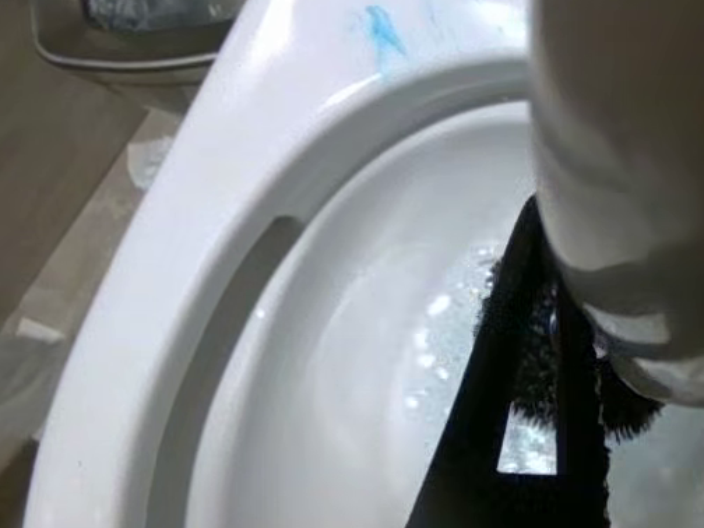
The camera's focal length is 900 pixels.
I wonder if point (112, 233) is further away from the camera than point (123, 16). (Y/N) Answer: Y.
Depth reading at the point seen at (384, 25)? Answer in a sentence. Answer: In camera coordinates, the point seen at (384, 25) has a depth of 40.1 cm.
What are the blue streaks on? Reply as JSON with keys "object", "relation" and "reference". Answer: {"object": "blue streaks", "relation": "on", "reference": "toilet rim"}
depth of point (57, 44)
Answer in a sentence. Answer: From the viewpoint of this photo, point (57, 44) is 60.6 cm away.
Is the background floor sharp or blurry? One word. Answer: Blurry
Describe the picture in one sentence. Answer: A black-bristled brush scrubs inside a white toilet bowl with bubbly water, with blue streaks on the rim and a bin on the floor nearby.
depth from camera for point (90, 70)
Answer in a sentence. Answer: Point (90, 70) is at a depth of 60.4 cm.
